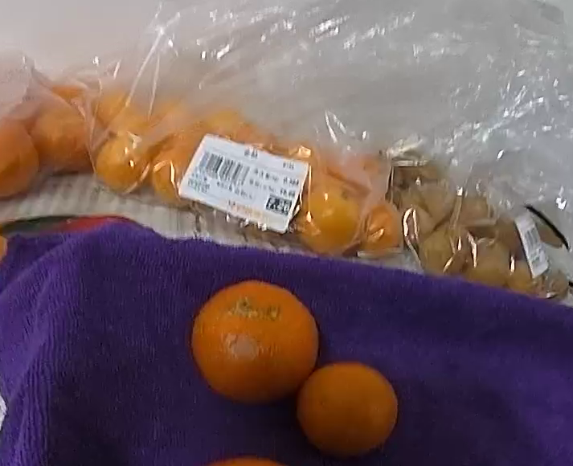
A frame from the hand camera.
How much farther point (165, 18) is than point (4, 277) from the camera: 91 mm.
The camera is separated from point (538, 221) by 269 mm.
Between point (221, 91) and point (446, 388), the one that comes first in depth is point (446, 388).
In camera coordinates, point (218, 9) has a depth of 267 mm.
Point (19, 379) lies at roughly 114 mm from the camera.
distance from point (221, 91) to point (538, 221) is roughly 194 mm
